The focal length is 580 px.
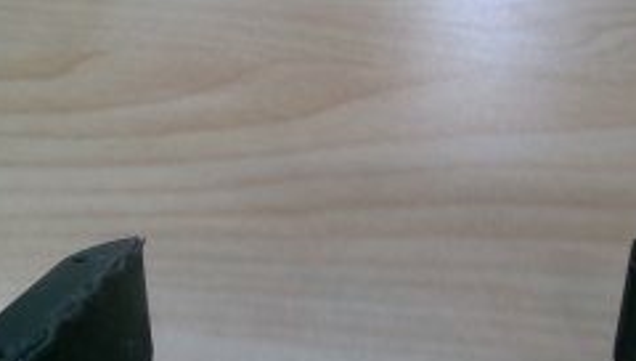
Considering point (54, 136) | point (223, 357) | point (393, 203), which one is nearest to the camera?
point (223, 357)

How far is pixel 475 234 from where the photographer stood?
131 mm

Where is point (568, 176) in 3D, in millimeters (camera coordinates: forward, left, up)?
(140, -61, 1)

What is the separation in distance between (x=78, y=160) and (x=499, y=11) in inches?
5.16

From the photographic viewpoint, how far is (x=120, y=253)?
0.088m

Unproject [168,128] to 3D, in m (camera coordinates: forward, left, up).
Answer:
(0.161, 0.041, 0.014)

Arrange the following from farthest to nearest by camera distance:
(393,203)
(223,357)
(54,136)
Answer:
(54,136) > (393,203) > (223,357)

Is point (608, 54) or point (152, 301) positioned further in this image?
point (608, 54)

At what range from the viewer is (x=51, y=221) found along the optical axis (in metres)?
0.144

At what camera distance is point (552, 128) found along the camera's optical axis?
15.0cm

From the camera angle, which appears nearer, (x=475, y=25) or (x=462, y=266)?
(x=462, y=266)

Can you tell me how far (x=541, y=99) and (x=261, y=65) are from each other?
80mm

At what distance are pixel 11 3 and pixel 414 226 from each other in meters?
0.161

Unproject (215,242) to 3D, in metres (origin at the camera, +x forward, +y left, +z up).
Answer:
(0.136, 0.024, -0.015)

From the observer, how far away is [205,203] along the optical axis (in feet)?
0.472

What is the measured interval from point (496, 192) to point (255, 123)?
66 millimetres

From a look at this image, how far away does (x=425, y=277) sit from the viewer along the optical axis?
0.126 m

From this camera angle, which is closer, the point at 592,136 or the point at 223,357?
the point at 223,357

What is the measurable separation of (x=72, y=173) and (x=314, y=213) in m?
0.066

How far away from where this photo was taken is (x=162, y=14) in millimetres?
194

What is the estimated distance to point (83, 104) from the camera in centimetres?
17.0

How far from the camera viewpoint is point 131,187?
149 millimetres
